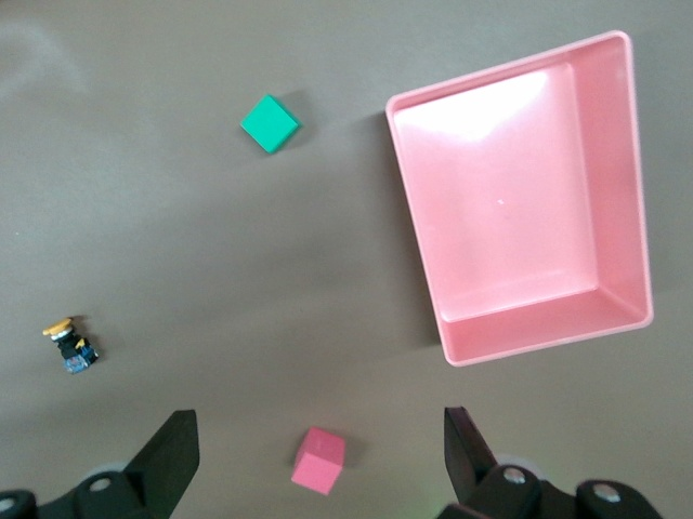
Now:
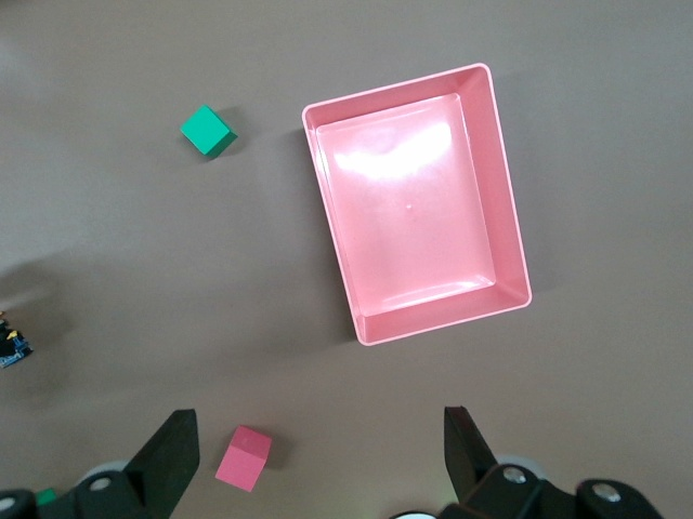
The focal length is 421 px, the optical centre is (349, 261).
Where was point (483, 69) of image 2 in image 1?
[620, 38]
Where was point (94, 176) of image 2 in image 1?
[148, 176]
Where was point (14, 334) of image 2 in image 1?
[81, 342]
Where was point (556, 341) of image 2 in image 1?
[663, 347]
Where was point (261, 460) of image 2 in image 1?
[337, 464]
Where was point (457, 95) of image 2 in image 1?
[569, 65]
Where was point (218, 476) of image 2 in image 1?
[294, 478]
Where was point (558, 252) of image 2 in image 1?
[677, 250]
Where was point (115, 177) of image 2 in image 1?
[170, 177]
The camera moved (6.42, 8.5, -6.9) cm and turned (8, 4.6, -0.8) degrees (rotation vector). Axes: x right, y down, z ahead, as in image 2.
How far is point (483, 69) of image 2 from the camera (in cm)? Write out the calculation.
Match in image 1: (620, 38)
Lens distortion: small
Corrected for the turn = (620, 38) rotated by (-8, -4.6, 0.8) degrees = (563, 120)
Disparity in x = 563 − 483 = 80 px
Pixels from centre = 563 − 349 = 214 px
Depth = (focal length × move right − pixels from centre × move ahead) / disparity = (421 × 6.42 − 214 × (-6.9)) / 80 = (2702.82 − (-1476.6)) / 80 = 4179.42 / 80 = 52.2 cm
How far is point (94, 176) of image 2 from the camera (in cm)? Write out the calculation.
Match in image 1: (148, 176)
Lens distortion: small
Corrected for the turn = (148, 176) rotated by (-8, -4.6, 0.8) degrees = (110, 231)
Disparity in y = 231 − 176 = 55 px
Pixels from centre = 231 − 261 = -30 px
Depth = (focal length × move down − pixels from centre × move ahead) / disparity = (421 × 8.5 − (-30) × (-6.9)) / 55 = (3578.5 − 207) / 55 = 3371.5 / 55 = 61.3 cm
